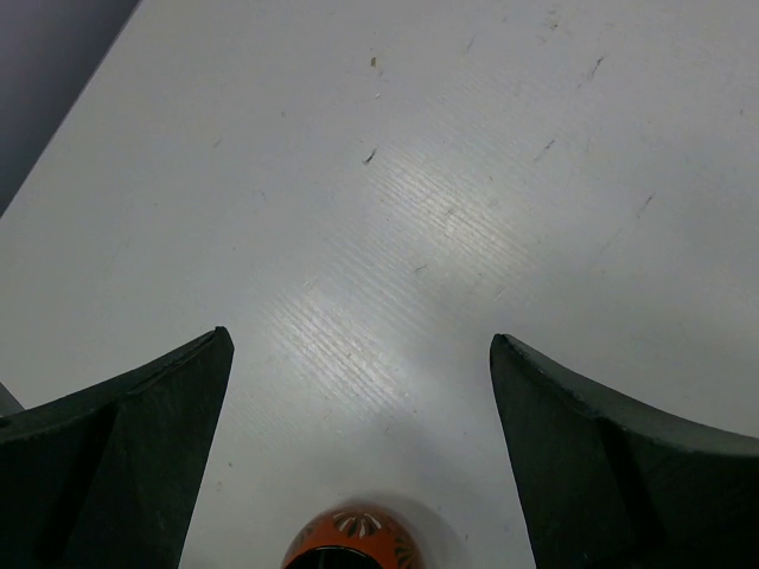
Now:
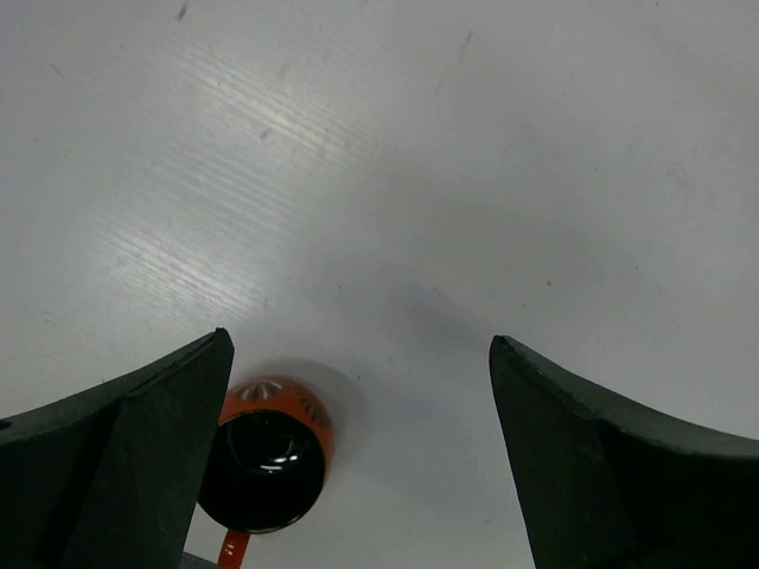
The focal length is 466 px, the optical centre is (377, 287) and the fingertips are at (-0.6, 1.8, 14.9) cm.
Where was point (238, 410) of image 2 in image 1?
[332, 542]
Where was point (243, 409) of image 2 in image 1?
[337, 543]
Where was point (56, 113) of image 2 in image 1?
[253, 228]
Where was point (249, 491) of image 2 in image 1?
out of view
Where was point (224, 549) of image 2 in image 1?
out of view
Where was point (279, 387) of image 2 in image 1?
[378, 526]
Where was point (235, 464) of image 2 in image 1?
out of view
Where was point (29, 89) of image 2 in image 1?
[240, 209]
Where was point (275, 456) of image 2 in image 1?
out of view
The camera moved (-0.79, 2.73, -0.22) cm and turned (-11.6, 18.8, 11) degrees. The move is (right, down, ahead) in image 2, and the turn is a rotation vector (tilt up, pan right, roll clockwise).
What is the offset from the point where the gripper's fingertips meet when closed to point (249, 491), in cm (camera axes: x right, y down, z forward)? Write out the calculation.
Match in image 1: out of view, so can't triangulate
Depth ≈ 27.7 cm
Right of the camera = (x - centre x) × depth / focal length = (249 - 377) × 27.7 / 466 = -7.6 cm
Down from the camera = (y - centre y) × depth / focal length = (491 - 287) × 27.7 / 466 = 12.1 cm
Offset = (right, down, depth) - fingertips = (-7.6, 12.1, 27.7) - (-0.6, 1.8, 14.9) = (-7.0, 10.3, 12.8) cm
Between the fingers? no
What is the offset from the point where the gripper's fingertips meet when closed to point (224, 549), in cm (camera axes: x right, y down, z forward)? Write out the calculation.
Match in image 1: out of view, so can't triangulate
Depth ≈ 25.9 cm
Right of the camera ≈ -8.6 cm
Down from the camera ≈ 14.8 cm
Offset = (right, down, depth) - fingertips = (-8.6, 14.8, 25.9) - (-0.6, 1.8, 14.9) = (-8.0, 13.0, 11.0) cm
Between the fingers? no
